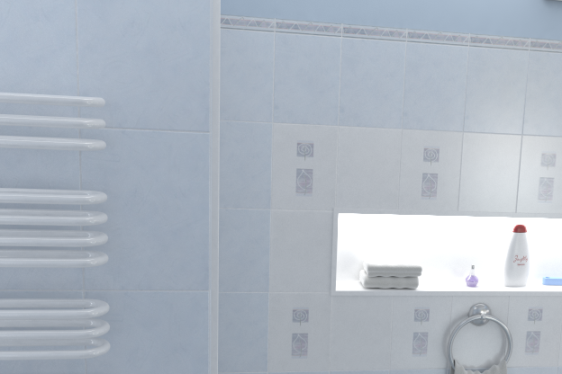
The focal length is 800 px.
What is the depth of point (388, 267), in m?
3.34
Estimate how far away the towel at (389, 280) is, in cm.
337.4
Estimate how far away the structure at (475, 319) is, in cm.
339.6
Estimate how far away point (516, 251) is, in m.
3.46
